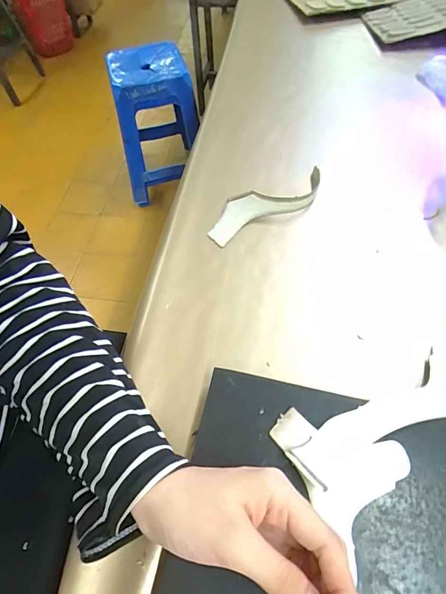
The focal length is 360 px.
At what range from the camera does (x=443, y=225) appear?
15.82 inches

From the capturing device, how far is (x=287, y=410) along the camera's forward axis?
282 millimetres

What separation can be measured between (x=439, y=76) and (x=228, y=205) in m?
0.388

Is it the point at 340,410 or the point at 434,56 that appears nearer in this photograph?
the point at 340,410

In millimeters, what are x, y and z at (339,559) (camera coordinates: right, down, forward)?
(60, 137, 186)

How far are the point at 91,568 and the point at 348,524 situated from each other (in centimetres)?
18.2

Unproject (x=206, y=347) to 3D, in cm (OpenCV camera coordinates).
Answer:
(-1.6, 4.9, 34.3)

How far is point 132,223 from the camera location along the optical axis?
134.1 cm

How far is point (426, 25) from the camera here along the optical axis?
22.87 inches

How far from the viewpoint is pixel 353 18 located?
623 millimetres

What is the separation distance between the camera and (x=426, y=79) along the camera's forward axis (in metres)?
0.535

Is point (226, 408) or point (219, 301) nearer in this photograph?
point (226, 408)

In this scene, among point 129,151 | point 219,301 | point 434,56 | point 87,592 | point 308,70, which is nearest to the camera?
point 87,592

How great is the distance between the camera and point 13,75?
6.158ft

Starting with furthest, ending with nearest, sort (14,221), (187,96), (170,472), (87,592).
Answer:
(187,96)
(14,221)
(87,592)
(170,472)

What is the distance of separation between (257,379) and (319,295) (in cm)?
12.4

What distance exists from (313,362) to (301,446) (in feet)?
0.280

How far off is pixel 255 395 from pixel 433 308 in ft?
0.661

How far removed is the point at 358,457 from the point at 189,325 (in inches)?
7.34

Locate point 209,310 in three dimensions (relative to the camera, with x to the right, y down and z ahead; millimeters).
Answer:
(-14, 14, 364)

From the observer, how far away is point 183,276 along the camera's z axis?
1.278 ft

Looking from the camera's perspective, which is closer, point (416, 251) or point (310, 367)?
point (310, 367)

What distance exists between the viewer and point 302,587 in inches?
7.32
